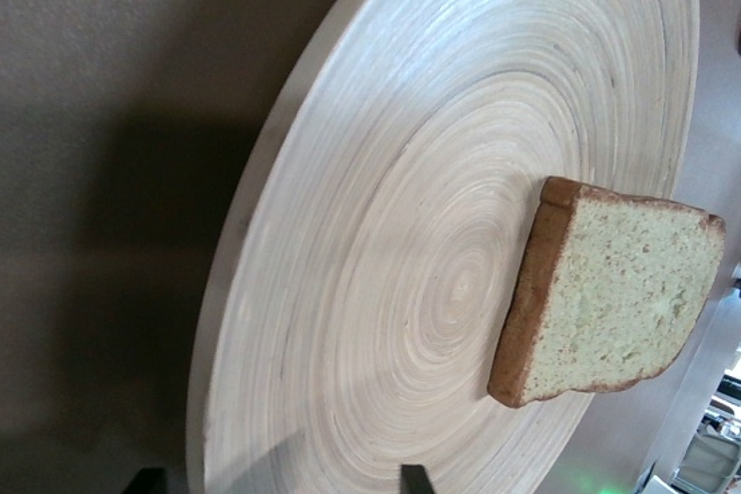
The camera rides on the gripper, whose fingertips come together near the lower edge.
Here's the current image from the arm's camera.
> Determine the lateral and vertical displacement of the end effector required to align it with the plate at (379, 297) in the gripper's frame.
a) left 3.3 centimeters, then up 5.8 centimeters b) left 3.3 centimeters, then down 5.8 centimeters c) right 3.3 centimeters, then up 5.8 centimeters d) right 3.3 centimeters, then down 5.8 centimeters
c
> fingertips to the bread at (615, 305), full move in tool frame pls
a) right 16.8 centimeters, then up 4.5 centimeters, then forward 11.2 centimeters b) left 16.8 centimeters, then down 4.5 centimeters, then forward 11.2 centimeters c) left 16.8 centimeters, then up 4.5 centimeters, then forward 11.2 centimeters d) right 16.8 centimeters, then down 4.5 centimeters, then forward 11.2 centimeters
a
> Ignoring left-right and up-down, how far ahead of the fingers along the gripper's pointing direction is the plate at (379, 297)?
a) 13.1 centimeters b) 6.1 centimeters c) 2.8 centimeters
c
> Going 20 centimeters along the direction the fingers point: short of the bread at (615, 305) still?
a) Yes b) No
b
